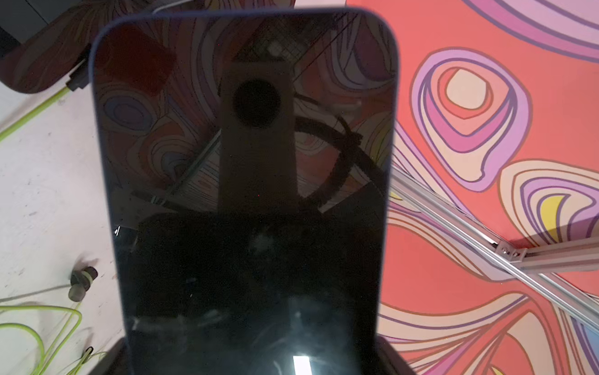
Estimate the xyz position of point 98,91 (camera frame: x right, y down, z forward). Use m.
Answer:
(-0.048, -0.021, 0.065)

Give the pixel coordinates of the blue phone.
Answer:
(247, 198)

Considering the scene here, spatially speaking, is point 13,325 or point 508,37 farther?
point 508,37

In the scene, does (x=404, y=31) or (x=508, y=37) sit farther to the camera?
(x=404, y=31)

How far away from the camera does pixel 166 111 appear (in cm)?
6.8

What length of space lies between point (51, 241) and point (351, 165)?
7.47 inches

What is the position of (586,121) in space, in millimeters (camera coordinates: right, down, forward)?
(312, -69, 400)

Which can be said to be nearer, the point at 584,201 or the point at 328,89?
the point at 328,89

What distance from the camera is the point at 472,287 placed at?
649 mm

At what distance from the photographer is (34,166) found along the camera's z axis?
129 millimetres

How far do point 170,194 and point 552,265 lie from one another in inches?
26.67

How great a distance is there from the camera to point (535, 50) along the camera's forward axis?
0.366 meters

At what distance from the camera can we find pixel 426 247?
664 millimetres

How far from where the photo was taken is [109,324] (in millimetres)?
300

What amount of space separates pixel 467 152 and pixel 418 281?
9.80 inches

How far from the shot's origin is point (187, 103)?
0.225 feet

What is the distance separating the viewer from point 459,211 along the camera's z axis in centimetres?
67.1

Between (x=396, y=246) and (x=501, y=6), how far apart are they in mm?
422
